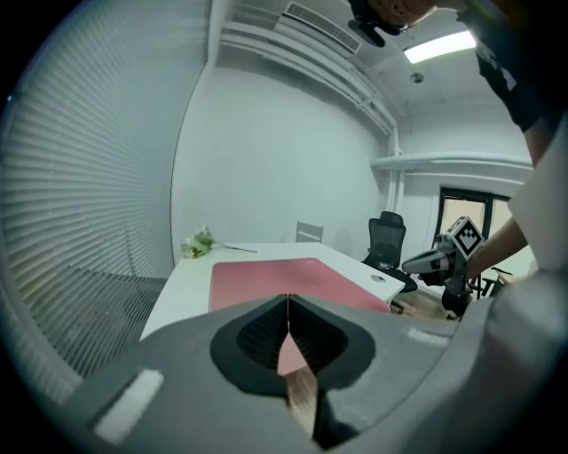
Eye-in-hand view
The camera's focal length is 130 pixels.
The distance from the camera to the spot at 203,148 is 36.6 inches.
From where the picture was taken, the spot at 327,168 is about 60.1 inches away.
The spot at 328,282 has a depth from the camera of 15.4 inches.
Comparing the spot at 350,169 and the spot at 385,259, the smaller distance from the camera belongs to the spot at 385,259.
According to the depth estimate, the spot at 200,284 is 11.9 inches from the camera.
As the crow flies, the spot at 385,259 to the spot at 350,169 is 49.8 inches.
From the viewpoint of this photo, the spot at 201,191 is 39.9 inches away.
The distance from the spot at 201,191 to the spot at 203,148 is 14.8 inches.
